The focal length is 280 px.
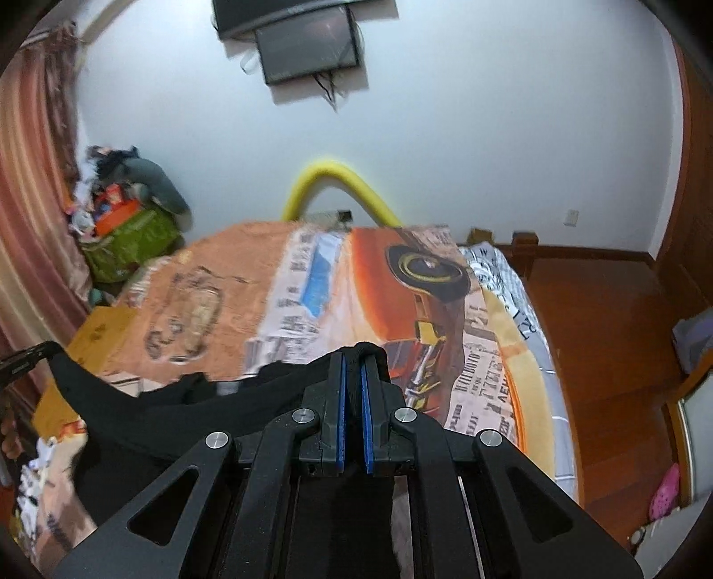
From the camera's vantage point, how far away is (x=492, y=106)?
82.6 cm

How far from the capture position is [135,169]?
3.331 feet

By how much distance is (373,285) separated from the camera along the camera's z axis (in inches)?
17.73

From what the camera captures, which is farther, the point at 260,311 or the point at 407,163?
the point at 407,163

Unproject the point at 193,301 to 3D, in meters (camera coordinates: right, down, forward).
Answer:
(-0.320, 0.011, 0.505)

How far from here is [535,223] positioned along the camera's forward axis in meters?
1.139

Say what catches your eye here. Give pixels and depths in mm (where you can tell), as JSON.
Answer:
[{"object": "yellow foam arch", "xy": [327, 169], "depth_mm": 1139}, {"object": "dark screen", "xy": [308, 49]}, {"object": "cloth", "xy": [187, 414], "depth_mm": 172}]

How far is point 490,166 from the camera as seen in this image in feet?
3.327

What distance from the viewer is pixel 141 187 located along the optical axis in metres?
1.088

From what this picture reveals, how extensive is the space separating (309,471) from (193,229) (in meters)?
1.759

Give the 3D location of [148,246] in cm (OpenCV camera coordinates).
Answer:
(-110.9, -27.3, 122.0)

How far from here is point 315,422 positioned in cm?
7.5

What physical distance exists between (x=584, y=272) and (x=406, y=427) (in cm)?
165.6

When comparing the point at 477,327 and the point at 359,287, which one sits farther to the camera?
the point at 359,287

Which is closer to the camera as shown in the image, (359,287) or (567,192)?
(359,287)

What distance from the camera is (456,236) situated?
1284 millimetres

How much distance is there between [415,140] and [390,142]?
110 millimetres

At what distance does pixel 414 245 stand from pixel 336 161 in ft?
2.706
